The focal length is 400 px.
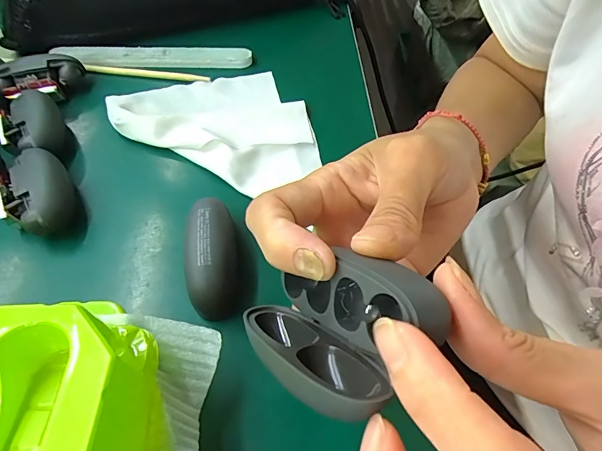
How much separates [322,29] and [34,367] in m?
0.352

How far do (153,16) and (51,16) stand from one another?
0.080 metres

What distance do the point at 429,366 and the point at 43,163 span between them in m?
0.248

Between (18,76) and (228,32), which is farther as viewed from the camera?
(228,32)

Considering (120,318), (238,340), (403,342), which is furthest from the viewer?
(238,340)

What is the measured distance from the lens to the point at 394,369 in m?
0.101

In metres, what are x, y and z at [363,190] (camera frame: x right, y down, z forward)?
(0.028, -0.016, 0.176)

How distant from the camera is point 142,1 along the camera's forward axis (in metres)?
0.346

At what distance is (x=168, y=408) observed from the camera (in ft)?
0.508

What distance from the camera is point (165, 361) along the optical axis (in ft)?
0.560

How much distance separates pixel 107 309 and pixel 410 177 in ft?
0.458

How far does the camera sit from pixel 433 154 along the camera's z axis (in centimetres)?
16.2

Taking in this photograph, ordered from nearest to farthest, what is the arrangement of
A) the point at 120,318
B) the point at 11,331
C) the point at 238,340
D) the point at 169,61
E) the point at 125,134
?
the point at 11,331 < the point at 120,318 < the point at 238,340 < the point at 125,134 < the point at 169,61

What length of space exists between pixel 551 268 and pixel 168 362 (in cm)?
26.8

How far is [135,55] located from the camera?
34.1 cm

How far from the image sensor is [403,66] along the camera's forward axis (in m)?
1.621

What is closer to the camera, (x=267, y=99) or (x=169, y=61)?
(x=267, y=99)

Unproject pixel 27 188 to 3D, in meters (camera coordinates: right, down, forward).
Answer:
(-0.156, -0.021, 0.227)

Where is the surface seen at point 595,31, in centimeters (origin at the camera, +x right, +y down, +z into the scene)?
(15.4, -10.1, 20.8)

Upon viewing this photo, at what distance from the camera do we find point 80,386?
0.415 feet

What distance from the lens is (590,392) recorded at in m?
0.110

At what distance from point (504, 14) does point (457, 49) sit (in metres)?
1.027

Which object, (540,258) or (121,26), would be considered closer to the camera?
(540,258)
